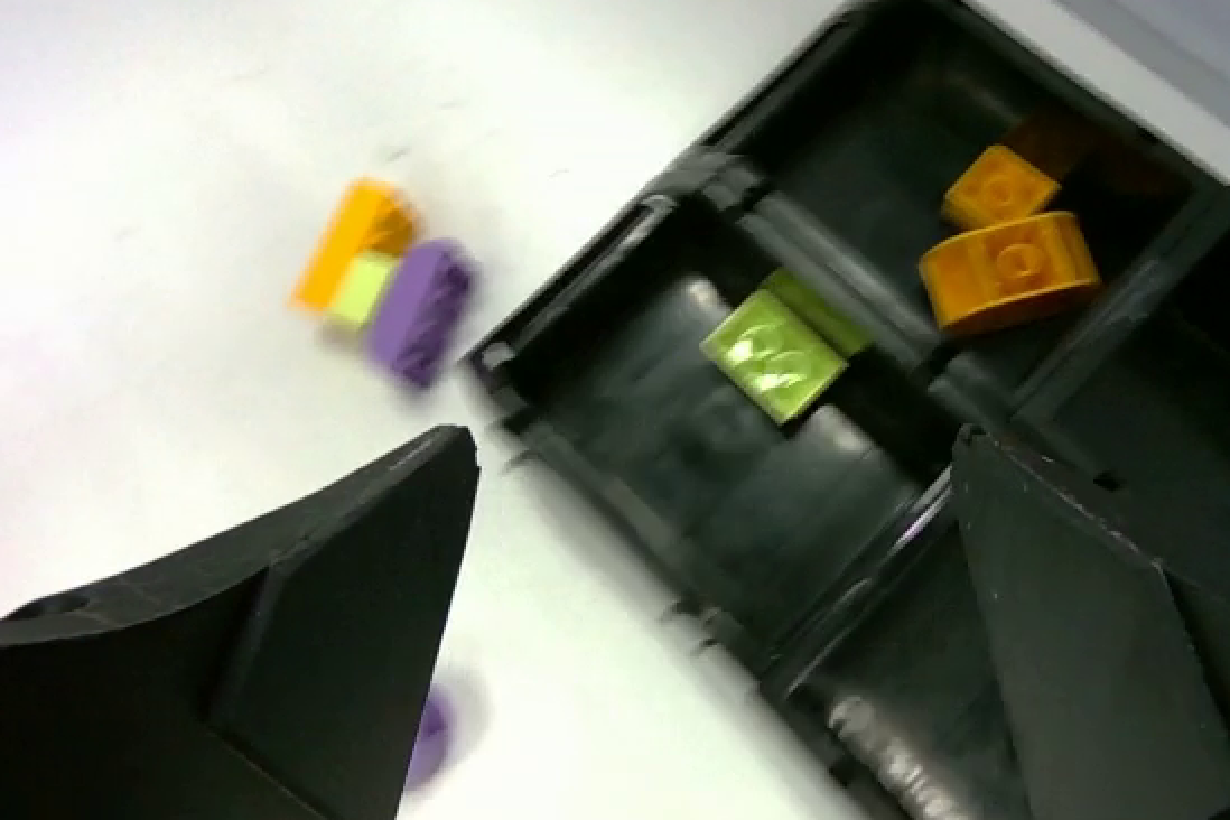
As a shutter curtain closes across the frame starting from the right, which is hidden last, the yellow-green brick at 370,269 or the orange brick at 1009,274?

the yellow-green brick

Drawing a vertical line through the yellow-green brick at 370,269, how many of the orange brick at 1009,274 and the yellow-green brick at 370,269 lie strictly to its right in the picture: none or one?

one

